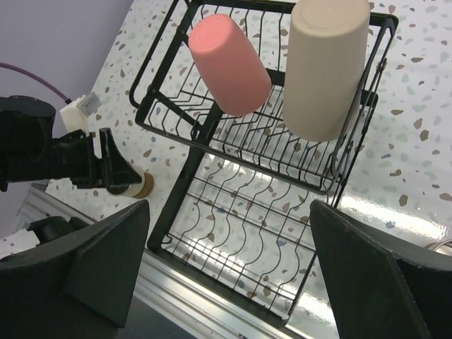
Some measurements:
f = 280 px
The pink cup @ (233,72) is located 20 cm from the end effector's fingertips.
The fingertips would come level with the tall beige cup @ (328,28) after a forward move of 14 cm.
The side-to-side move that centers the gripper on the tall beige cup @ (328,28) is 8 cm to the right.
